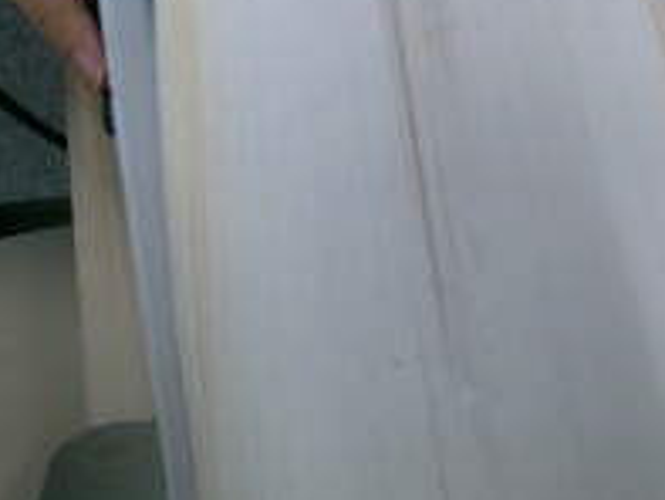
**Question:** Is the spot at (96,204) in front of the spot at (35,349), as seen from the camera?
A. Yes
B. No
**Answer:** A

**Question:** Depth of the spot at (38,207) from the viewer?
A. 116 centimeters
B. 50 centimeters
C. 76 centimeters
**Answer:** B

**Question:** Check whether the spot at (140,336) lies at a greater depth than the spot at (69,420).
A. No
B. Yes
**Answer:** A

